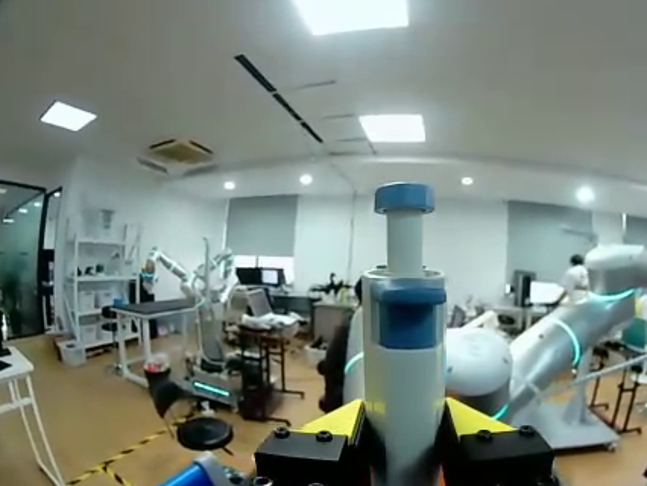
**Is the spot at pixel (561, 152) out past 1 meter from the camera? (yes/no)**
yes

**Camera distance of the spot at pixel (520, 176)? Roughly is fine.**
It's about 3.6 meters away.

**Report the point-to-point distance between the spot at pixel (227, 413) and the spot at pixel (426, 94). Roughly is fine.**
Around 3.0 meters.

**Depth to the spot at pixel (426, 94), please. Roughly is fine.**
About 2.3 meters from the camera.

